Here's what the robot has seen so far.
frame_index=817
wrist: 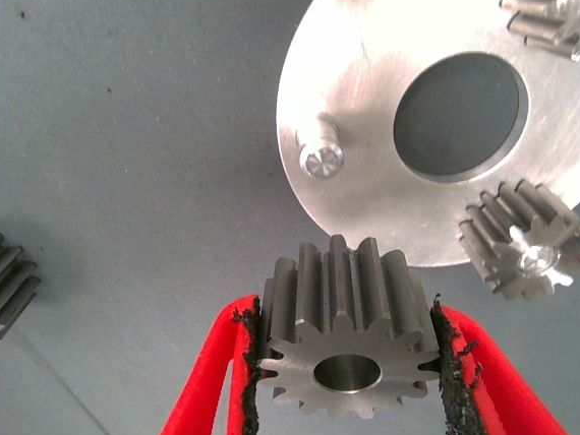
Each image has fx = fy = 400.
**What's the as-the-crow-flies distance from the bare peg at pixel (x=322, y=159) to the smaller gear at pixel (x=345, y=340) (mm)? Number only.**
65

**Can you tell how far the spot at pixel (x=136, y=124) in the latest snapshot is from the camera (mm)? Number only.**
156

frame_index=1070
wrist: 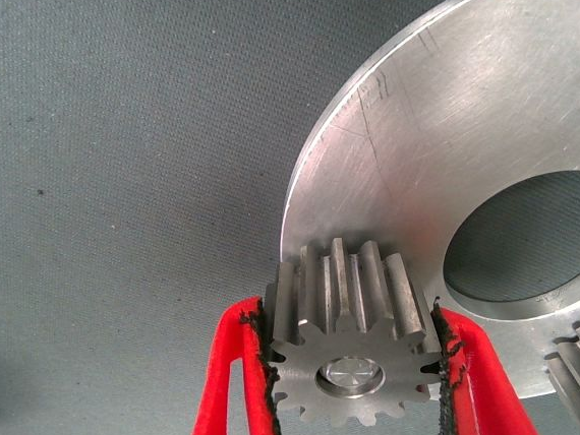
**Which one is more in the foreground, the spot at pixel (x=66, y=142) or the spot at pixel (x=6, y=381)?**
spot at pixel (x=66, y=142)

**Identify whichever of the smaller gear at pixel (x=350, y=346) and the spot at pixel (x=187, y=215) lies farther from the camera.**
spot at pixel (x=187, y=215)

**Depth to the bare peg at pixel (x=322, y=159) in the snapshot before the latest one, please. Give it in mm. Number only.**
128

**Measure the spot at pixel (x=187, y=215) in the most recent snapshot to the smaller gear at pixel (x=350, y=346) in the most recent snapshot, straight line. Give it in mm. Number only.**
55

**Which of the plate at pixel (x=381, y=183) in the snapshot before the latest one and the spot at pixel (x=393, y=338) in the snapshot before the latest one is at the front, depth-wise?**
spot at pixel (x=393, y=338) in the snapshot before the latest one

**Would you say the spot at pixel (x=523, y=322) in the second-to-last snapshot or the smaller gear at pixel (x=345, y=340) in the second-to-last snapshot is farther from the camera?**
spot at pixel (x=523, y=322) in the second-to-last snapshot

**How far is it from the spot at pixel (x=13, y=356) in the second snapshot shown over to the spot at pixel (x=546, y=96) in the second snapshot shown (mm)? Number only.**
177

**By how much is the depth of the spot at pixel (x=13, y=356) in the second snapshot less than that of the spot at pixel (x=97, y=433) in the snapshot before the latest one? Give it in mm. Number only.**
131

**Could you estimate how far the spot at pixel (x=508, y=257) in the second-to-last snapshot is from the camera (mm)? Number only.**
147

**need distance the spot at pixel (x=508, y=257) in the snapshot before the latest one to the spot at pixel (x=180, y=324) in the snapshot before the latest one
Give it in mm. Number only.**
162

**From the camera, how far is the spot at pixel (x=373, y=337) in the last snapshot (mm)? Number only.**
82

